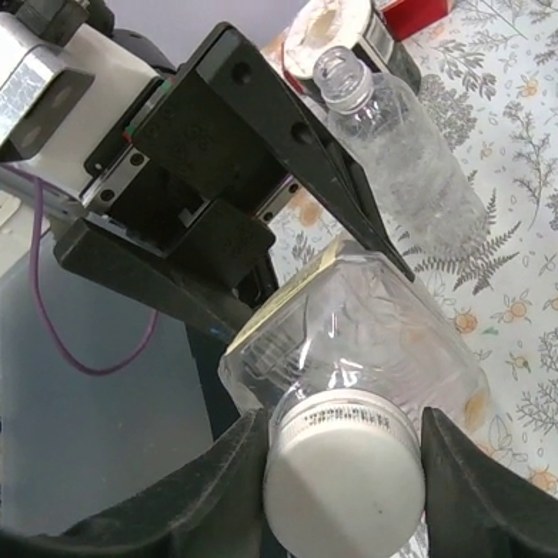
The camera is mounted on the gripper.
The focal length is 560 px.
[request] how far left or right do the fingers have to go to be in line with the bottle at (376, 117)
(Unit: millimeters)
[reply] right by 14 mm
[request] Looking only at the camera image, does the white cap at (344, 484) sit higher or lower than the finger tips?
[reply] lower
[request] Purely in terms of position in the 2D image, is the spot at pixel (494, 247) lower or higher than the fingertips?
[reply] higher
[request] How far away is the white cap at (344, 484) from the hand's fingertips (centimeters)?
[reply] roughly 2.2 cm
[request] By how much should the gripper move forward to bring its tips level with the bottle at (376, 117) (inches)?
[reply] roughly 9.6 in
